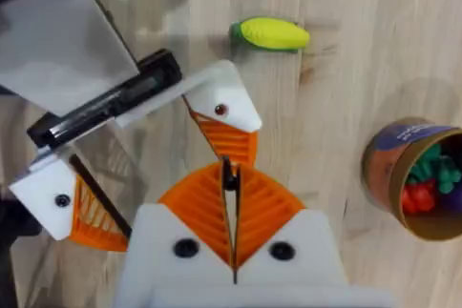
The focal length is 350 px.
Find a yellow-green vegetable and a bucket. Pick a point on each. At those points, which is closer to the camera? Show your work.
Yellow-green vegetable: at (271, 33), depth ≈ 38.7 cm
Bucket: at (432, 177), depth ≈ 43.1 cm
Depths: 38.7 < 43.1
Closer: yellow-green vegetable
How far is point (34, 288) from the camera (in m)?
0.46
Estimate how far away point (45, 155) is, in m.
0.24
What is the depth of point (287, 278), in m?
0.13
